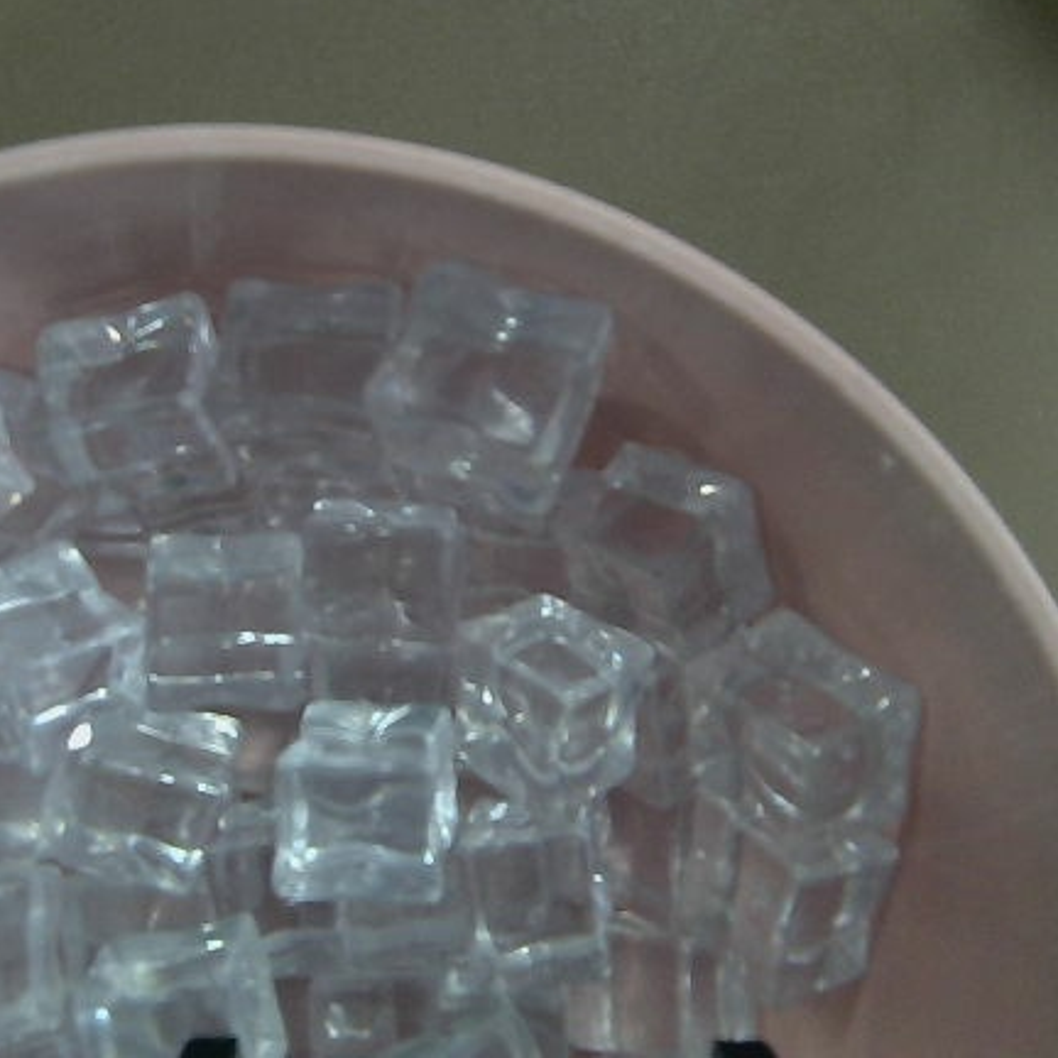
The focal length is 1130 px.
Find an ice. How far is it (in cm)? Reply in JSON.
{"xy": [363, 787], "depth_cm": 16.2}
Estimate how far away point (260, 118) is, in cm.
21.5
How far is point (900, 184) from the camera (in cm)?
21.1
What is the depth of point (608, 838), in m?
0.174
